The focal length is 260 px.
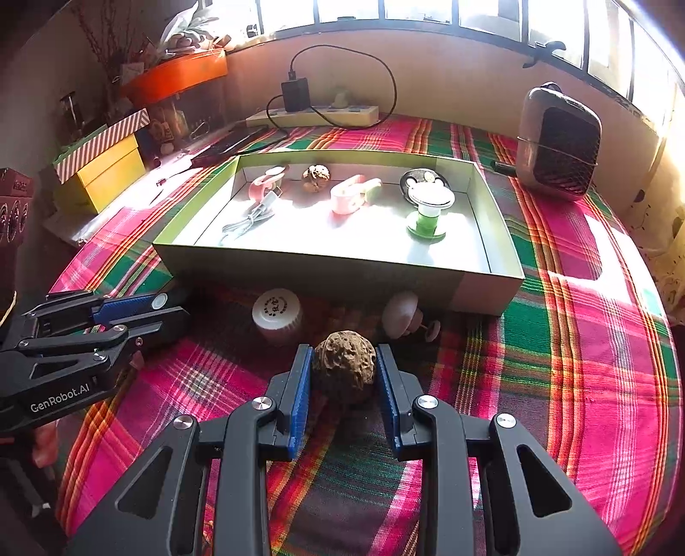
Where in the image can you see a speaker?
(557, 145)

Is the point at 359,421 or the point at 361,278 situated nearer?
the point at 359,421

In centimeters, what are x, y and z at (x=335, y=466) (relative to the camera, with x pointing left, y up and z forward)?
(0.2, -8.1, 10.0)

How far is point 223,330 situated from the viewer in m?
0.15

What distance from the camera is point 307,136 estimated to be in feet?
1.19

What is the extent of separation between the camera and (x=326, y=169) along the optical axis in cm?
22.6

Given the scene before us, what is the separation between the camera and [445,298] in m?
0.14

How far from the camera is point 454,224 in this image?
0.649 feet

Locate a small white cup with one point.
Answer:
(278, 314)

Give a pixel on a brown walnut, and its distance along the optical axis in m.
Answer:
(344, 371), 0.099 m

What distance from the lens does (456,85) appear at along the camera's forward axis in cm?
35.8

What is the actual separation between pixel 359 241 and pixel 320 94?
475mm

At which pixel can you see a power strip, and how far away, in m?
[311,115], 0.397 m

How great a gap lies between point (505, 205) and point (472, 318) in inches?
6.14

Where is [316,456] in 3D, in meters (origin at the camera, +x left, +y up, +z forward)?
(0.011, -0.078, 0.103)

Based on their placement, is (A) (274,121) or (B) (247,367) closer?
(B) (247,367)

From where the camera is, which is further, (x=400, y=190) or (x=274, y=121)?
(x=274, y=121)

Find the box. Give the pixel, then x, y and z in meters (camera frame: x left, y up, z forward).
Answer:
[325,270], at (0.008, 0.009, 0.139)

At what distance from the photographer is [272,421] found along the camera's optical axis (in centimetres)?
7.4

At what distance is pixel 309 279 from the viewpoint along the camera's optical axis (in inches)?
5.80

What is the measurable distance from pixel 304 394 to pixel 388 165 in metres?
0.21

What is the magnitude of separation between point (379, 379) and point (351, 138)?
13.96 inches
